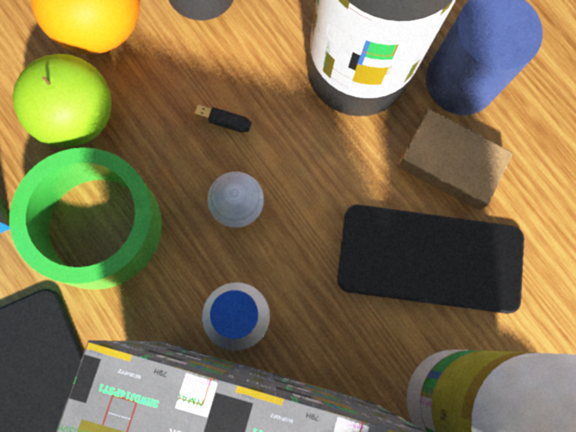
[request] How far from the phone located at (431, 259) is the box located at (455, 159)?
[reply] 81 millimetres
[request] What's the depth of the bottle located at (236, 316) in this frame?
[reply] 383 millimetres
[request] Say which is more distant from the camera: the spot at (481, 21) or the spot at (258, 399).
[reply] The spot at (481, 21)
[request] Does the phone located at (431, 259) sit beyond the 400 millimetres mark from the camera? Answer yes or no.
[reply] Yes
[request] Which of the spot at (366, 40) or the spot at (80, 150) is the shorter distance from the camera?
[reply] The spot at (366, 40)
